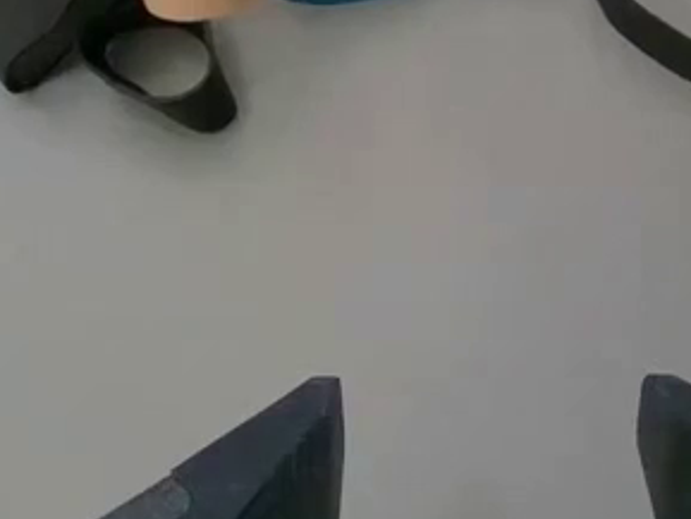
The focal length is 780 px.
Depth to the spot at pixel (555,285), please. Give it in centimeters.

20 centimeters

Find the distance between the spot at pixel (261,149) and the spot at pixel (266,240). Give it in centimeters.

3 centimeters

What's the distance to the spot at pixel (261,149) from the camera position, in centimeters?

22 centimeters

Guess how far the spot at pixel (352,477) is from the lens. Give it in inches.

7 inches

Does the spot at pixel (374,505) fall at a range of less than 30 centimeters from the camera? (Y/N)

Y

